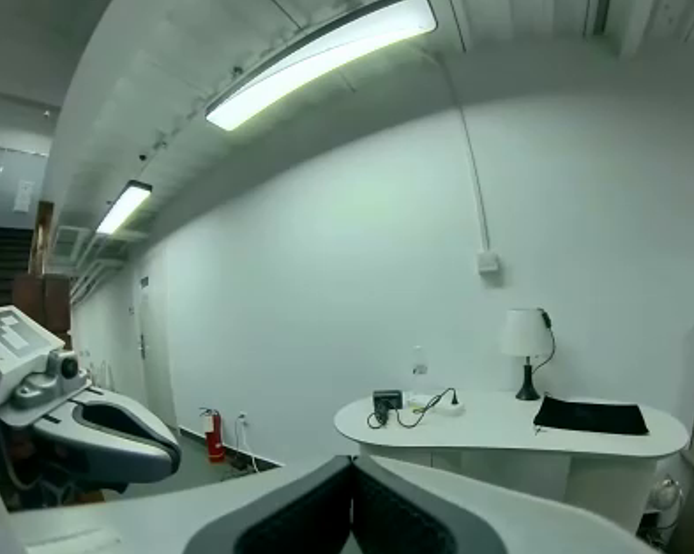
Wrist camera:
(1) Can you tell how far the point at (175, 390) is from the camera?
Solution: 245.8 cm.
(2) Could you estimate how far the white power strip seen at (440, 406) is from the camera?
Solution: 85.0 cm.
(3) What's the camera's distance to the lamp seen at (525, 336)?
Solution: 83.7 cm.
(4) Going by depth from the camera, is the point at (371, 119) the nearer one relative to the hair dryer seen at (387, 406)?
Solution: No.
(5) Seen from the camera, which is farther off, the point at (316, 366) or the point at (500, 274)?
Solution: The point at (316, 366).
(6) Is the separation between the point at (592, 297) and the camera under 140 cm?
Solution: Yes.
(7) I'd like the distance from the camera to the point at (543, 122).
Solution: 103.8 cm.
